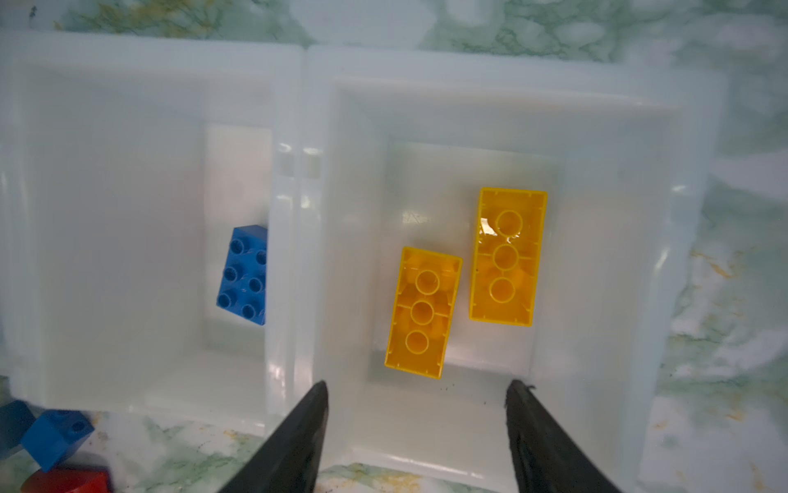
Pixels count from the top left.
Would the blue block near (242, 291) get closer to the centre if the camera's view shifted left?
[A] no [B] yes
[B] yes
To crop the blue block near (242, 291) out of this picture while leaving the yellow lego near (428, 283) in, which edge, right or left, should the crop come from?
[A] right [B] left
[B] left
